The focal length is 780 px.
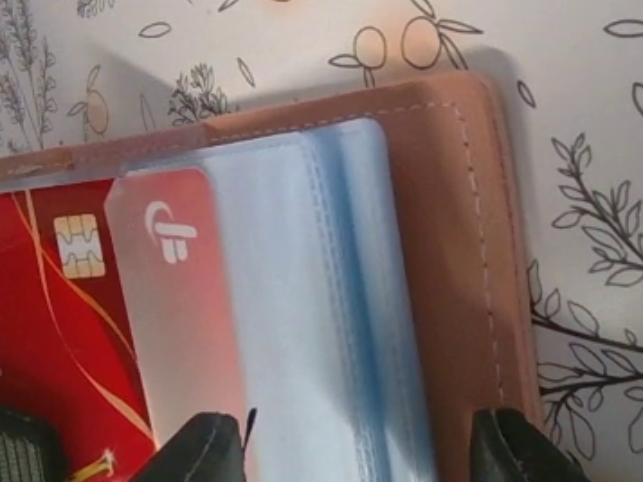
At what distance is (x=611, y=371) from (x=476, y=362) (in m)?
0.016

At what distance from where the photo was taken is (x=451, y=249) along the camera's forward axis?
0.309 ft

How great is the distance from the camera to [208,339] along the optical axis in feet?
0.400

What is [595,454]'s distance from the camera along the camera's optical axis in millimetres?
91

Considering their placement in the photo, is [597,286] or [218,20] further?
[218,20]

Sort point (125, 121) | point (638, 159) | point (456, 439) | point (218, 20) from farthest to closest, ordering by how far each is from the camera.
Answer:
point (125, 121), point (218, 20), point (456, 439), point (638, 159)

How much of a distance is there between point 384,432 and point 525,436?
0.90 inches

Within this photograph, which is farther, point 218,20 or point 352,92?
point 218,20

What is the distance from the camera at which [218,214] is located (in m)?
0.113

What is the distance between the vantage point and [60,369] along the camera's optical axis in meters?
0.140

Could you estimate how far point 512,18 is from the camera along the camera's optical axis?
0.286 ft

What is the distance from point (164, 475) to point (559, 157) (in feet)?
0.176

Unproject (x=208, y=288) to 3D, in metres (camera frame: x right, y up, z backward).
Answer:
(-0.017, -0.007, -0.119)

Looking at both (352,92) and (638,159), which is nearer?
(638,159)

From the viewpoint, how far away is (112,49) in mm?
155

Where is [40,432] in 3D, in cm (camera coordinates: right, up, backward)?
(-4.9, -3.3, -14.0)

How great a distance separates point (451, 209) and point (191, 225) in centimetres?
4.3

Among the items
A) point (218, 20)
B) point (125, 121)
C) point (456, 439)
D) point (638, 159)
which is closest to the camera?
point (638, 159)

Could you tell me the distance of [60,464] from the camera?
5.66 inches

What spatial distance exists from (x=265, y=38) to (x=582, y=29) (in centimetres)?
5.4

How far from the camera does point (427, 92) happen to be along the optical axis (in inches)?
3.73

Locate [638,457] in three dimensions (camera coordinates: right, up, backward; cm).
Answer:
(3.5, -2.4, -8.7)
